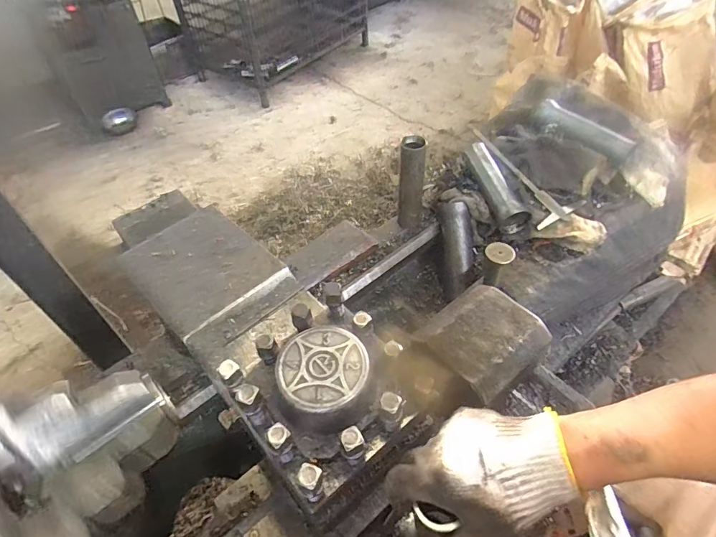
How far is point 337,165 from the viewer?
88.29 inches

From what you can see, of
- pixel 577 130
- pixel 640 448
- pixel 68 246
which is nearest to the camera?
pixel 640 448

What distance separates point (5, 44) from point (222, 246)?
232.9 cm

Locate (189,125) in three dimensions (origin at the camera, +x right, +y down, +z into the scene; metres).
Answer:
(-0.963, -0.817, 2.526)

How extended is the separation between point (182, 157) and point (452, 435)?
7.776ft

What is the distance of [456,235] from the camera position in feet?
2.623

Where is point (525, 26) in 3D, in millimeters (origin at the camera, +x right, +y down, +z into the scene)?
(701, -1017, 1850)

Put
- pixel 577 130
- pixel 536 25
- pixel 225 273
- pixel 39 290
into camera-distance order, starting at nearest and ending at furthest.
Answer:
pixel 225 273, pixel 577 130, pixel 39 290, pixel 536 25

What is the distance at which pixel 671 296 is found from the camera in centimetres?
114.2

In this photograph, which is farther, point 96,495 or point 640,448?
point 96,495

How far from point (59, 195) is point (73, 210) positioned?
0.121 meters

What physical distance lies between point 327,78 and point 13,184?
1728mm

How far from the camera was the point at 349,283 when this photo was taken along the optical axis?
2.478 feet

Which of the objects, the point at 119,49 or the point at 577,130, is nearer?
the point at 577,130

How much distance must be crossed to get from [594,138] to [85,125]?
2.609 metres

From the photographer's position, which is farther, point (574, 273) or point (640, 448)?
point (574, 273)

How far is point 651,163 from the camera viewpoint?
33.09 inches

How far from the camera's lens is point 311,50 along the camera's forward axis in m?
2.619

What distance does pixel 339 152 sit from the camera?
90.66 inches

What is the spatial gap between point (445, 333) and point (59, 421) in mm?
406

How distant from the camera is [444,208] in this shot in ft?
2.637

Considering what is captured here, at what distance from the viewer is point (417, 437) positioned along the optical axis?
0.457 m

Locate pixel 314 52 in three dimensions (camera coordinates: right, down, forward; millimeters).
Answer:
(-256, -1280, 2613)
